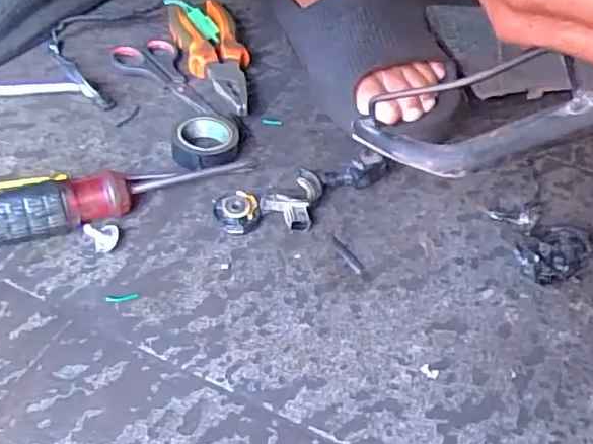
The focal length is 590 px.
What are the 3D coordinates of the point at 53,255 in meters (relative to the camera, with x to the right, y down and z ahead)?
(-0.145, 0.020, 0.349)

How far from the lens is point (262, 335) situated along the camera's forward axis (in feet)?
1.08

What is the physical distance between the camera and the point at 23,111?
1.430 ft

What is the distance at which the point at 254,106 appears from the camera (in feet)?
1.57

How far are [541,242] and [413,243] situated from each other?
0.279 feet

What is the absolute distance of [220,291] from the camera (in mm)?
346

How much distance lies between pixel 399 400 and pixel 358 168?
0.17m

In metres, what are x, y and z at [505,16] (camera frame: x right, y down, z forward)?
(0.083, -0.082, 0.243)

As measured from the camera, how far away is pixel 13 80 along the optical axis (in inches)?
18.59

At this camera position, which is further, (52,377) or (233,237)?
(233,237)

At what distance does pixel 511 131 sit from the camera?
303mm

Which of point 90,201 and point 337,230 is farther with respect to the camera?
point 337,230

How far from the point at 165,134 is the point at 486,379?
279 mm

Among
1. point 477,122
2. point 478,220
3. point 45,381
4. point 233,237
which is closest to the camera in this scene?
point 45,381

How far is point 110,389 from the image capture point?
0.30 metres

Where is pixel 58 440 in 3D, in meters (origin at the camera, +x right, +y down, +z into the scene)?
(-0.112, 0.103, 0.273)

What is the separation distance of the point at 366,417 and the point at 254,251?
12.3 centimetres

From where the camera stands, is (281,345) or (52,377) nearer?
(52,377)

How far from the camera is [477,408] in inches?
12.42

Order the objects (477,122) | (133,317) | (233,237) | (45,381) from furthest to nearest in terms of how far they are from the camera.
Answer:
(477,122) → (233,237) → (133,317) → (45,381)

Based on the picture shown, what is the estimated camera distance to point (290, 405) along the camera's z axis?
30.2 centimetres

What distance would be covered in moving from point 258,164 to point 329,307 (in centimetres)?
13.0

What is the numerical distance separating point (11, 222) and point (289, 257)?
16.4 centimetres
